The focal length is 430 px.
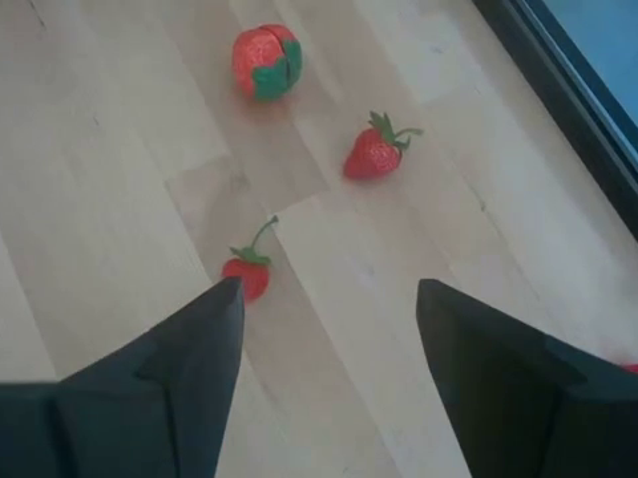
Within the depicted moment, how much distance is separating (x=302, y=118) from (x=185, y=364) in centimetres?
24.2

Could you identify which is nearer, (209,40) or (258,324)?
(258,324)

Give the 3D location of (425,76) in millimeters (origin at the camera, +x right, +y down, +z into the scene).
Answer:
(79, -120, 327)

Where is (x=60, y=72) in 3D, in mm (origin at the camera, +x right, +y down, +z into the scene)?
(-161, -104, 258)

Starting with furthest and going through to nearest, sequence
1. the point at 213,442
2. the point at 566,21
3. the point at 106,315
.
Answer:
the point at 566,21
the point at 106,315
the point at 213,442

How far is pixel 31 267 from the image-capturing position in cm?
22.4

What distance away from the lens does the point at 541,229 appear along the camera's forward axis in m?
0.311

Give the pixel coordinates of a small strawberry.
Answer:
(249, 272)

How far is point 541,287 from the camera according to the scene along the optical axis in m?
0.298

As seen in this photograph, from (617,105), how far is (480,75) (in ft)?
0.354

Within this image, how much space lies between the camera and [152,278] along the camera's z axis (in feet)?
0.781

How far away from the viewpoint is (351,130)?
0.297 m

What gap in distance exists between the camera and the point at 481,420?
0.079 meters

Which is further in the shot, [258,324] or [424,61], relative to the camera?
[424,61]

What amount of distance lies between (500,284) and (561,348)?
0.231 meters

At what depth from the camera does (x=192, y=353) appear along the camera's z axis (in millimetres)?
74

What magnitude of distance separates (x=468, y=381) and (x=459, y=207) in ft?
0.760

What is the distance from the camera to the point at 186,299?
0.240 meters
